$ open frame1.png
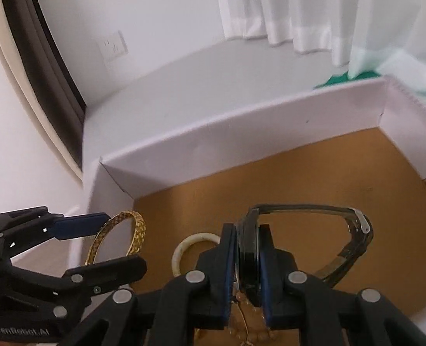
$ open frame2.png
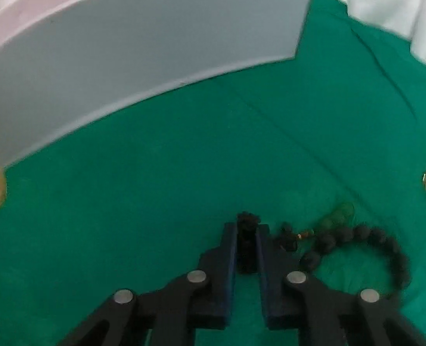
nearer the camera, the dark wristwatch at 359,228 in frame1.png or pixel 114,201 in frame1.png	dark wristwatch at 359,228 in frame1.png
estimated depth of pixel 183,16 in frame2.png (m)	0.134
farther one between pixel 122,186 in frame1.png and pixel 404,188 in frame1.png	pixel 122,186 in frame1.png
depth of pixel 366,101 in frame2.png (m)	0.176
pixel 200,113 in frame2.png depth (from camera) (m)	0.170
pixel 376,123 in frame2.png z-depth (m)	0.163
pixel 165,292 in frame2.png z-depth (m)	0.072
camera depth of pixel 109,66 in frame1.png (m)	0.750
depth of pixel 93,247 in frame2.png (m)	0.125
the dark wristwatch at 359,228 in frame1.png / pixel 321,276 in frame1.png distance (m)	0.033
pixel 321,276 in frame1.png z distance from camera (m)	0.102
